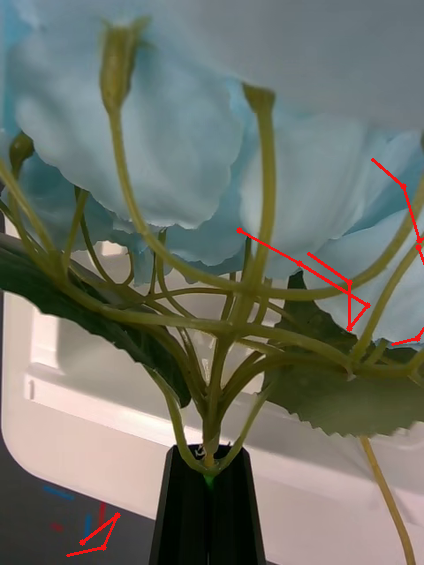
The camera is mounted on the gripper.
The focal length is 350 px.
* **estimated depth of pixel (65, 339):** 31 centimetres
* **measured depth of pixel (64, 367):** 32 centimetres
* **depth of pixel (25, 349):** 32 centimetres
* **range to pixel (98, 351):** 31 centimetres
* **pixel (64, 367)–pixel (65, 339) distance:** 3 centimetres
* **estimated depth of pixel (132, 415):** 31 centimetres
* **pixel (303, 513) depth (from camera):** 28 centimetres
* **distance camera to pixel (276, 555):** 30 centimetres
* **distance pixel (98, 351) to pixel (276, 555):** 24 centimetres
